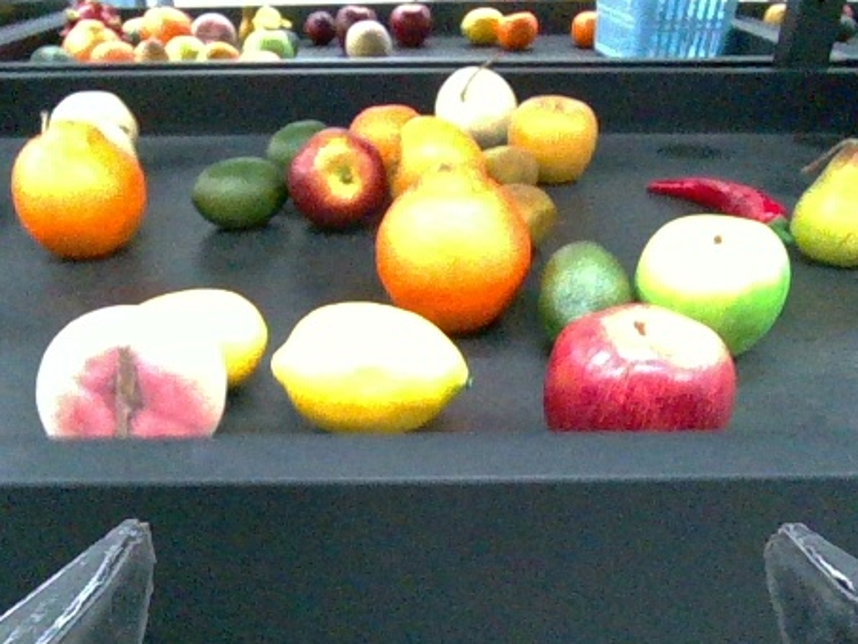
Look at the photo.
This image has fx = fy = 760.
Input: With pixel x growing to the right, is the x of the pale yellow fruit at pixel x=222, y=321 minus the x of the dark avocado positive or negative?
[A] positive [B] negative
Output: B
Input: In the camera image, which one lacks the other on its right side: the shiny red apple at pixel x=639, y=370 or the pale yellow fruit at pixel x=222, y=321?
[A] the shiny red apple [B] the pale yellow fruit
Output: A
Input: If this photo were flipped left to right, would the green apple at pixel x=713, y=281 appear to the left or right of the lemon?
[A] right [B] left
Output: B
Input: Should the operator aim the camera further left or right to push the dark avocado out of the frame sooner?
[A] right [B] left
Output: B
Input: If the camera panned right, would the shiny red apple at pixel x=639, y=370's distance from the centre of the view grow?
[A] yes [B] no
Output: B
Input: Numbering the items starting from the image's left edge, which gets number 1, the green apple at pixel x=713, y=281 or the lemon?
[A] the lemon [B] the green apple
Output: A
